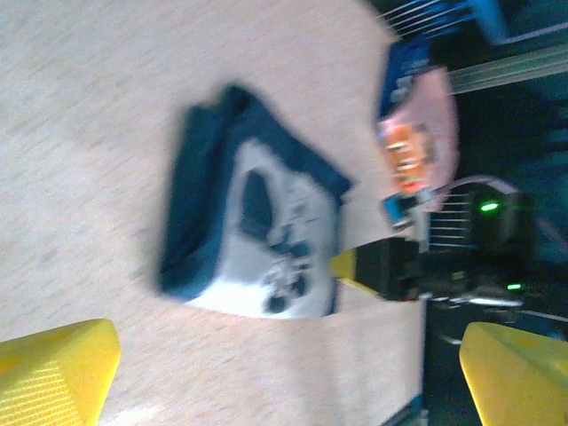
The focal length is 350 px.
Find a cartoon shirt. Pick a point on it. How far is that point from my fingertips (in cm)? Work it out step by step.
Where the fingertips would meet: at (288, 339), depth: about 9.3 cm
Cartoon shirt: at (257, 226), depth: about 32.6 cm
Forward = object depth - fingertip depth = 32.6 - 9.3 = 23.3 cm
Right of the fingertips: about -2.6 cm
Down from the fingertips: about -2.1 cm
Total distance = sqrt(forward^2 + right^2 + down^2) = sqrt(23.3^2 + (-2.6)^2 + (-2.1)^2) = 23.5 cm
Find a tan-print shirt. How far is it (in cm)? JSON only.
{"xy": [424, 133], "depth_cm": 59.3}
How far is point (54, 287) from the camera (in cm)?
23.5
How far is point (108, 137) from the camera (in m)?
0.262
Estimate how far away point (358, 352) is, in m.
0.540
